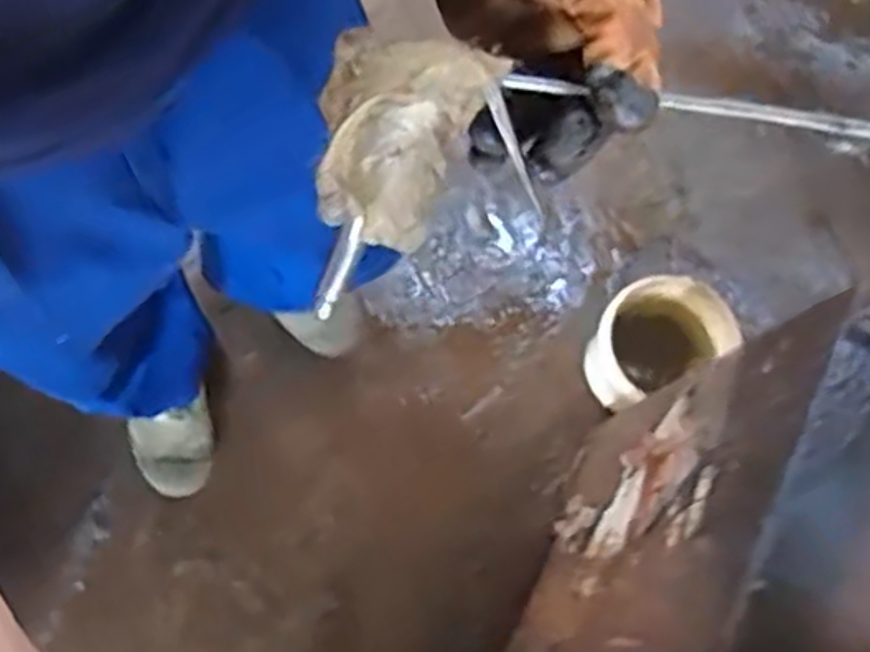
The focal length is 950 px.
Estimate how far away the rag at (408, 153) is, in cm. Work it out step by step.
Opposite edges: (465, 45), (365, 244)
Actual span: about 9.2 cm
Apparent span = sqrt((465 - 365)^2 + (244 - 45)^2) = 223 px
Distance = focal length * actual span / apparent span = 950 * 9.2 / 223 = 39.2 cm
